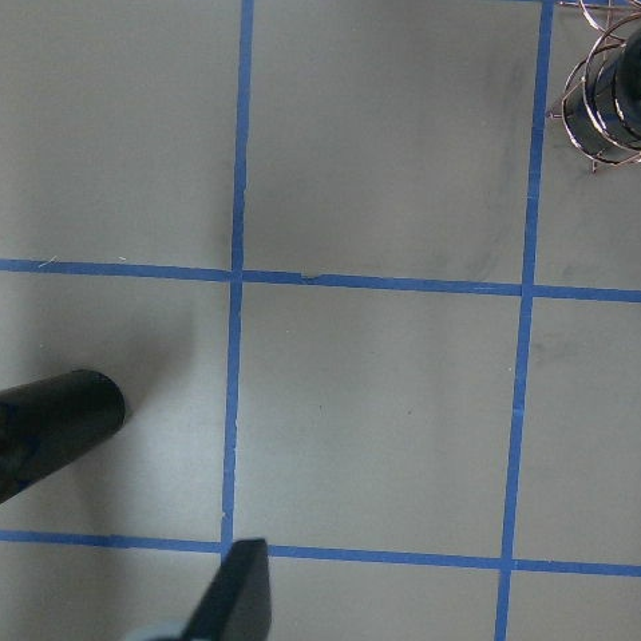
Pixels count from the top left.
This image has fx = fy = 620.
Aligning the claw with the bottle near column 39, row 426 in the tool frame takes 0.258 m left and 0.036 m down.
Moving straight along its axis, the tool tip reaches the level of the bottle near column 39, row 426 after 0.250 m.
